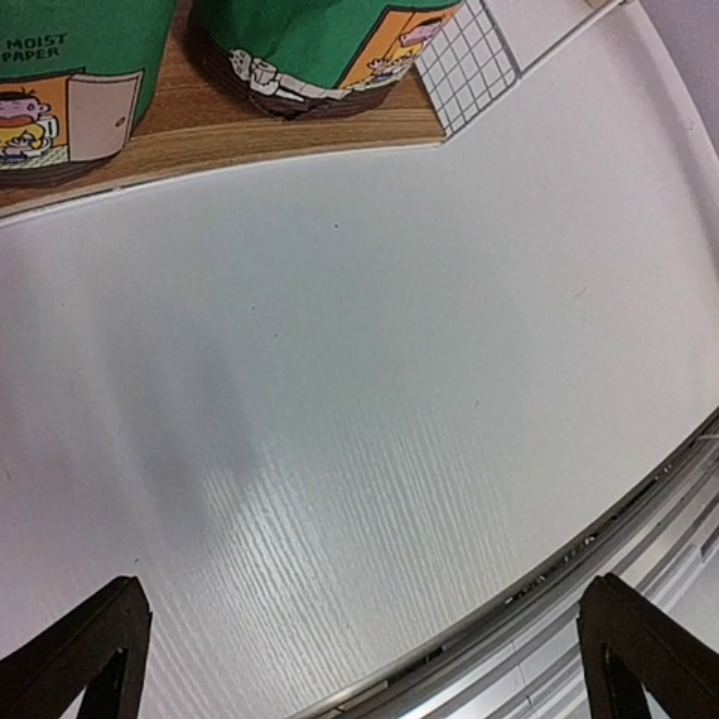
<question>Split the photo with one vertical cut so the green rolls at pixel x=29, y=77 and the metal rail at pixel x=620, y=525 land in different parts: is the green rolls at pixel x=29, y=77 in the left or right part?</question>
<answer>left</answer>
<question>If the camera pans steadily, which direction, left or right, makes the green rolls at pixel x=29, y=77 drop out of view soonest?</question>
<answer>right</answer>
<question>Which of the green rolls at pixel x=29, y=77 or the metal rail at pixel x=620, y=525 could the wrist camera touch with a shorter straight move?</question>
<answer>the green rolls</answer>
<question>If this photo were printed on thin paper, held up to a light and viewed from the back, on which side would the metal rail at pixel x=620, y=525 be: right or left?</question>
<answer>left</answer>
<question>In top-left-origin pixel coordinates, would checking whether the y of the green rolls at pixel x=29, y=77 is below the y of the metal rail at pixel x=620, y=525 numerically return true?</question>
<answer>yes</answer>
